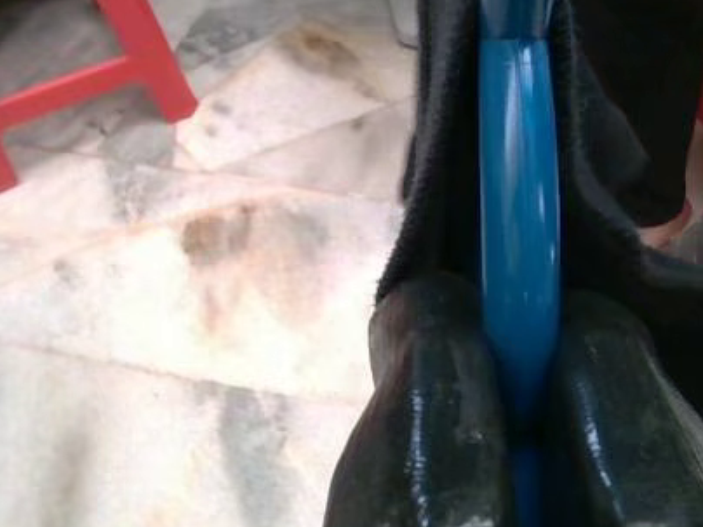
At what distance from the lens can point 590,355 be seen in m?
0.07

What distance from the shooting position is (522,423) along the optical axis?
7.6 cm

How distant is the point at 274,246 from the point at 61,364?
28.9 centimetres

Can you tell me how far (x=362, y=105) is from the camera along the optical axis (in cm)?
111.2

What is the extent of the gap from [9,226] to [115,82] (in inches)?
9.45

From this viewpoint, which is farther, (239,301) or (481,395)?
(239,301)

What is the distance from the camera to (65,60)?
1.18m

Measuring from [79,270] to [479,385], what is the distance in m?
0.97

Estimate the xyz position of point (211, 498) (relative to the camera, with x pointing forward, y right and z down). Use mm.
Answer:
(795, -148, 252)

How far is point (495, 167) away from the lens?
0.251 feet

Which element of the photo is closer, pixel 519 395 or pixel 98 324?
pixel 519 395

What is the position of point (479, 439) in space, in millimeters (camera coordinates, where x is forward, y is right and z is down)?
(63, 11, 16)

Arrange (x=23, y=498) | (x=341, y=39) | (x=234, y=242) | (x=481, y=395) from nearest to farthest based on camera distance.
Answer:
(x=481, y=395)
(x=23, y=498)
(x=234, y=242)
(x=341, y=39)

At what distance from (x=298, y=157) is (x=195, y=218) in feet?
0.56

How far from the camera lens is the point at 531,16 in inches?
2.87

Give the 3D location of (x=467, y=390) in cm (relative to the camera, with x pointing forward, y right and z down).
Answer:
(6.8, 1.1, 1.2)

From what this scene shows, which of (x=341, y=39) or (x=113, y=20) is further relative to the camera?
(x=341, y=39)

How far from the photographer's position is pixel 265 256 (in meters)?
0.96

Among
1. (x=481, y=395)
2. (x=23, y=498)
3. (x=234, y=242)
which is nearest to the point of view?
(x=481, y=395)

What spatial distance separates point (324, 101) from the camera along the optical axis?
111.9cm

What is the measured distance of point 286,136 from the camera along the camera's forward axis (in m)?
1.08

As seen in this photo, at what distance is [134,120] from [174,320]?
362mm

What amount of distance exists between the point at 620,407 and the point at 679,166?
2.506ft
